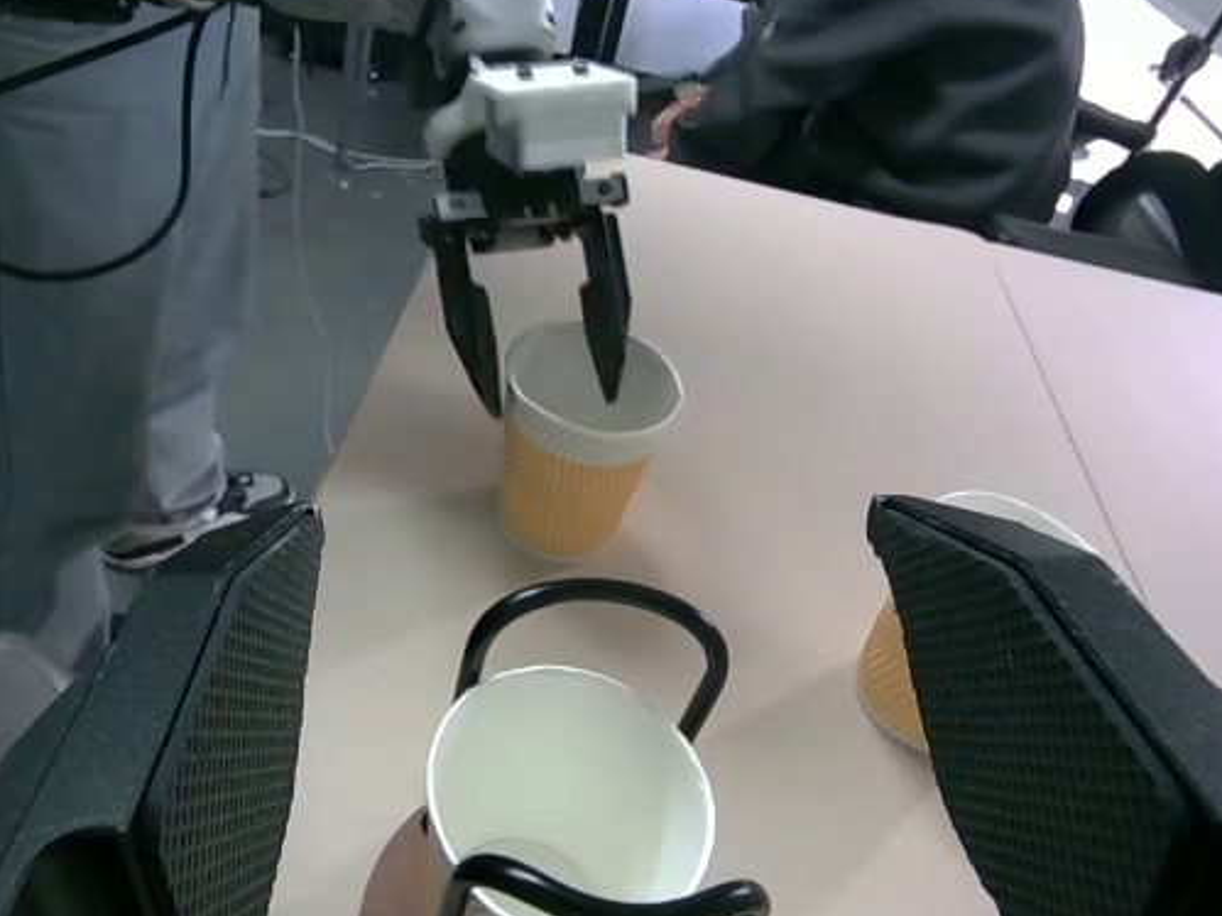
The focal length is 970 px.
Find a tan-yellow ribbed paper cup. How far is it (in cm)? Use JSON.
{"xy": [579, 449], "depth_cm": 36.7}
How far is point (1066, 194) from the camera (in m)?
1.262
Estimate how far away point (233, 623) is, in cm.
7.5
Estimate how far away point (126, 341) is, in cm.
75.8
